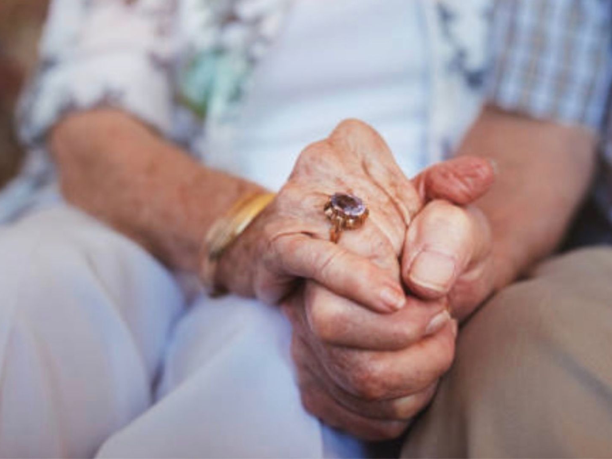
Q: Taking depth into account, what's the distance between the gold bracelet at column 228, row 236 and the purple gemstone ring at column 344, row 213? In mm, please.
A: Close to 116 mm.
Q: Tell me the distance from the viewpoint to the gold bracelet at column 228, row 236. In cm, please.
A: Around 62.7 cm.
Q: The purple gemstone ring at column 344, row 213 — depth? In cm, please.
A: Somewhere near 53.4 cm.
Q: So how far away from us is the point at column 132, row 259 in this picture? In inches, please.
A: Maybe 27.6 in.
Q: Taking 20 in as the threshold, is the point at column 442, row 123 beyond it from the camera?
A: Yes
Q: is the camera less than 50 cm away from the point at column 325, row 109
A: No
